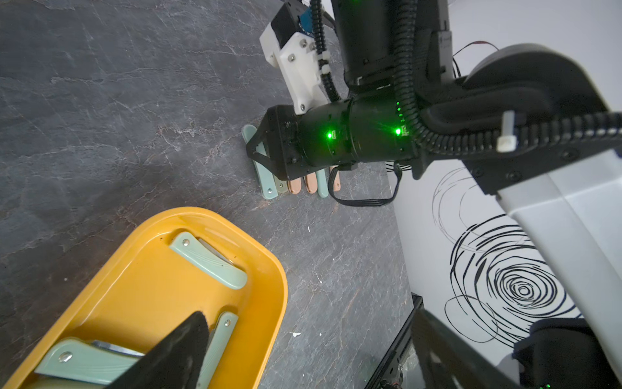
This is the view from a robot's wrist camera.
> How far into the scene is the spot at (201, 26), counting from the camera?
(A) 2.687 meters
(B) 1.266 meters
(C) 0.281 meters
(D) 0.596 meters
(C) 0.281 meters
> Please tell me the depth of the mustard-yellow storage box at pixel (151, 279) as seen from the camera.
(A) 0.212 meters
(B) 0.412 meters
(A) 0.212 meters
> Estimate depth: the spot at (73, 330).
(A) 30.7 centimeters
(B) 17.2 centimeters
(B) 17.2 centimeters
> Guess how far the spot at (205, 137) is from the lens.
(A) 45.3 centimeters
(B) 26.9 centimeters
(B) 26.9 centimeters
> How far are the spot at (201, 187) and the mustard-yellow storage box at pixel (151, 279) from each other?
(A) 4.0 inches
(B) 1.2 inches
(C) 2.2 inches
(A) 4.0 inches
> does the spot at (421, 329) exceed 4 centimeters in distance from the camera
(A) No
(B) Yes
(B) Yes
